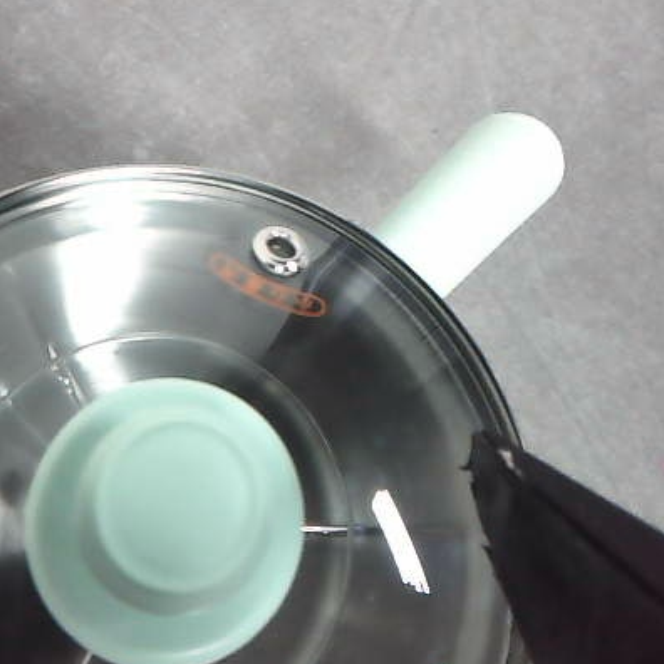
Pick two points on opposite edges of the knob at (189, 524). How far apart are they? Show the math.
Real size: about 4.7 cm
Opposite edges: (24, 524), (302, 524)
Size in the image = 302 - 24 = 278 px
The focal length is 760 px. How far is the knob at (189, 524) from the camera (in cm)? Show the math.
Distance from the camera = focal length * real size / size in the image = 760 * 4.7 / 278 = 12.8 cm
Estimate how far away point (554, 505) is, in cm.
9.4
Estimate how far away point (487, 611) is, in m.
0.159
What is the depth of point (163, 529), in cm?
12.2
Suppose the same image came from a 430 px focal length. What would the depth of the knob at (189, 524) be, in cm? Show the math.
Distance from the camera = focal length * real size / size in the image = 430 * 4.7 / 278 = 7.3 cm
